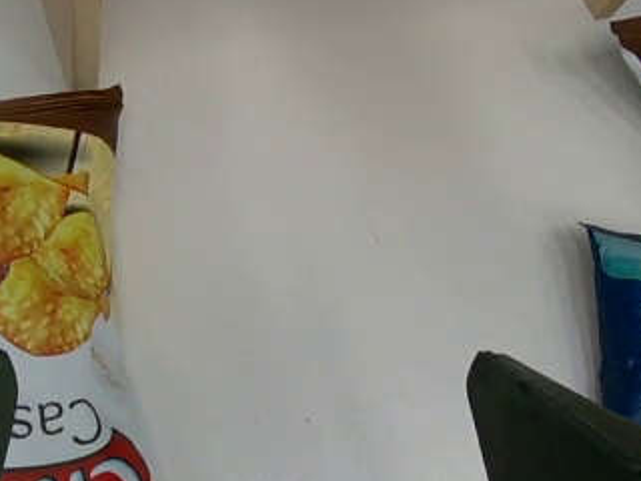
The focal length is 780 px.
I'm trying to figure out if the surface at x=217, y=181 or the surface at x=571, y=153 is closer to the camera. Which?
The surface at x=217, y=181.
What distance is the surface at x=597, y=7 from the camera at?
~59.3 centimetres.
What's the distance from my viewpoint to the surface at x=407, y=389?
~42.7 centimetres.
